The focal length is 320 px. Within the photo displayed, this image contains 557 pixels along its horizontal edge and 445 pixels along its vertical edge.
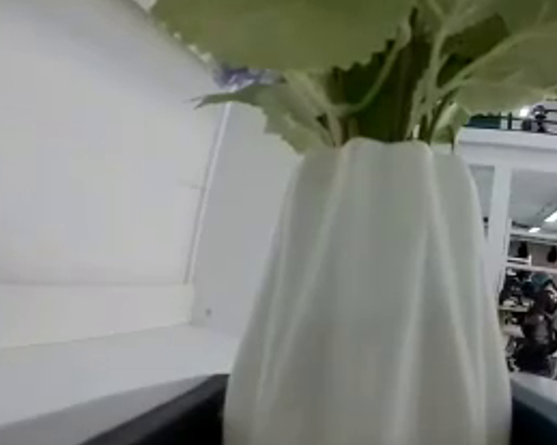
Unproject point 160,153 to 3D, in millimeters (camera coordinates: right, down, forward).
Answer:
(-214, -122, 582)

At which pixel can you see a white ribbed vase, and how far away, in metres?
(366,317), 0.076 metres

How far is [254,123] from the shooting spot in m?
0.649

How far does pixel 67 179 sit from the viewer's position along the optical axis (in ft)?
1.472

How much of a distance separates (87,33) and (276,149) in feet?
1.209

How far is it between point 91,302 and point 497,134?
14.459ft

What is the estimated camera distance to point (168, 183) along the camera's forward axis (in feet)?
1.999

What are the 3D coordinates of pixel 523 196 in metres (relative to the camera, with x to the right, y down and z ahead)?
(3.710, -0.406, 4.054)

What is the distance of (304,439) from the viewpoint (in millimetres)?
73

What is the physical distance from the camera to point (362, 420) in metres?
0.070

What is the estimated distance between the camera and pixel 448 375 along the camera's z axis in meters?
0.069

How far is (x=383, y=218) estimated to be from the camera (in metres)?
0.083

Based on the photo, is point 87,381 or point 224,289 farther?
point 224,289

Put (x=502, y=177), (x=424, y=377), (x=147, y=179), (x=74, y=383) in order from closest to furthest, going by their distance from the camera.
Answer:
(x=424, y=377)
(x=74, y=383)
(x=147, y=179)
(x=502, y=177)

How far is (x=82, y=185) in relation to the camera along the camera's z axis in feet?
1.545

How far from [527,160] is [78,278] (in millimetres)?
4422

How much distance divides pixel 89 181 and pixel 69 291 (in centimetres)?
16.4

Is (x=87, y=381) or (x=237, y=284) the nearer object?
(x=87, y=381)
